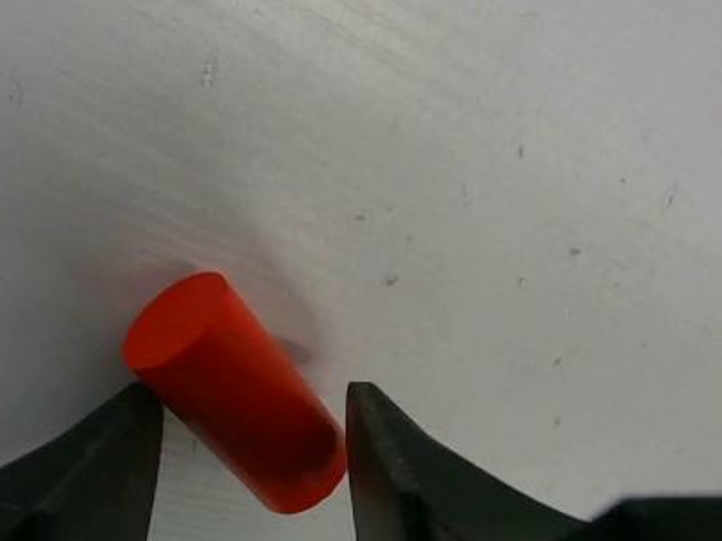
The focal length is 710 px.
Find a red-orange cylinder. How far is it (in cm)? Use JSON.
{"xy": [234, 391], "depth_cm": 13.0}
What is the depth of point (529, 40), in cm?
14.4
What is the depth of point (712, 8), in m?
0.155
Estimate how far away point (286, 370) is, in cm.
13.9
